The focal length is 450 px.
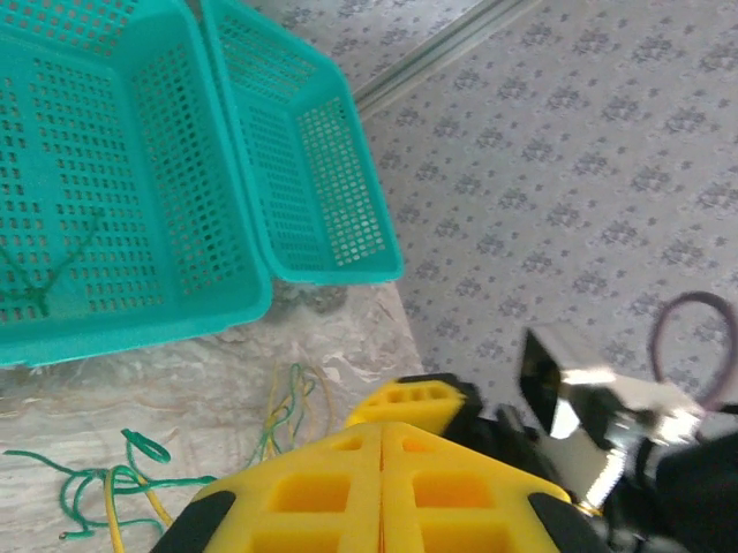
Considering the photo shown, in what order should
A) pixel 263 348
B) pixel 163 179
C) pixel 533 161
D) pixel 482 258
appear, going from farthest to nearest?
1. pixel 482 258
2. pixel 533 161
3. pixel 263 348
4. pixel 163 179

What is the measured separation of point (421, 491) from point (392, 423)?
0.018m

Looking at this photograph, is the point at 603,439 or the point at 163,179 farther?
the point at 163,179

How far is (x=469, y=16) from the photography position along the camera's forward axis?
75.6 cm

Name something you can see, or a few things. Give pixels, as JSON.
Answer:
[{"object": "thin green cable", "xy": [43, 293]}]

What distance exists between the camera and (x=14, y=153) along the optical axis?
38.2 cm

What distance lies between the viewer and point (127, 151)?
1.536ft

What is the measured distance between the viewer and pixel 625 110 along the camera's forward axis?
0.668 metres

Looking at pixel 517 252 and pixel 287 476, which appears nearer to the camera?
pixel 287 476

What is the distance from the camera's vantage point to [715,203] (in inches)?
24.22

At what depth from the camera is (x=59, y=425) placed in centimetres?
34.7

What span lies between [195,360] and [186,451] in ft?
0.286

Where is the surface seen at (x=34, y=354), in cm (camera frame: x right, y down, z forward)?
(-19.8, 4.5, 26.1)

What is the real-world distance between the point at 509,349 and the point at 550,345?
0.602 meters

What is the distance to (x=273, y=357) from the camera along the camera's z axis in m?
0.537

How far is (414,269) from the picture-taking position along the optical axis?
879 millimetres

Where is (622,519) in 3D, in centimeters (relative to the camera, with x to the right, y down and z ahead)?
(12.7, 12.4, 22.9)

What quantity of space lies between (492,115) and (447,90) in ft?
0.335
